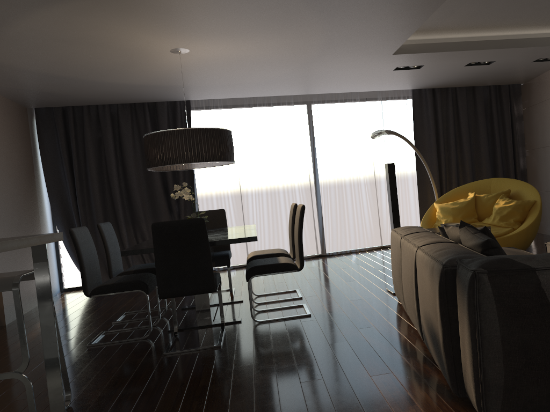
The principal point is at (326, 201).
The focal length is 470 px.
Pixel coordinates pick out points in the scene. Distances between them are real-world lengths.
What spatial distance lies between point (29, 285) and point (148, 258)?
1492mm

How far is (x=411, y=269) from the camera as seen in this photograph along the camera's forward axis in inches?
123

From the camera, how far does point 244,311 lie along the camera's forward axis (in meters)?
4.46

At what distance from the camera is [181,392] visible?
2.70 m

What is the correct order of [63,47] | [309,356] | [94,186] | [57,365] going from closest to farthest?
1. [57,365]
2. [309,356]
3. [63,47]
4. [94,186]

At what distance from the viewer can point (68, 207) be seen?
21.5 feet

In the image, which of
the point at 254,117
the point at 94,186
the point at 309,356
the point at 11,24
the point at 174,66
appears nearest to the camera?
the point at 309,356

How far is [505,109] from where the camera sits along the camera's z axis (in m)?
7.89

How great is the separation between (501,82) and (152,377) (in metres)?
6.75

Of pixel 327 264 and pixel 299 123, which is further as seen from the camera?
pixel 299 123

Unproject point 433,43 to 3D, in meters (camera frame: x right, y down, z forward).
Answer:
(1.21, -1.79, 5.35)

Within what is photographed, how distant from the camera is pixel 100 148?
6.59 m

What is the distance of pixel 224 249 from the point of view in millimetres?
5537

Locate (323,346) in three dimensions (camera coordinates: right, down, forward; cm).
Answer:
(-2, 100, 325)

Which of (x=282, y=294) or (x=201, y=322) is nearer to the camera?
(x=201, y=322)

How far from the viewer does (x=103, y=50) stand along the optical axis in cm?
419

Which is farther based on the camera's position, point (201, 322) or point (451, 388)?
point (201, 322)

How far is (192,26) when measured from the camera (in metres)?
3.83

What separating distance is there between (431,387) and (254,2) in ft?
9.36

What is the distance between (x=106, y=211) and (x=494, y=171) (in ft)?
20.1

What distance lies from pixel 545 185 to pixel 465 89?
2.00m

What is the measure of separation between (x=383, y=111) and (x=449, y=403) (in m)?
6.09

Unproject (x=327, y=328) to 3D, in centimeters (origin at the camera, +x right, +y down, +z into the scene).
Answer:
(1, 99, 368)
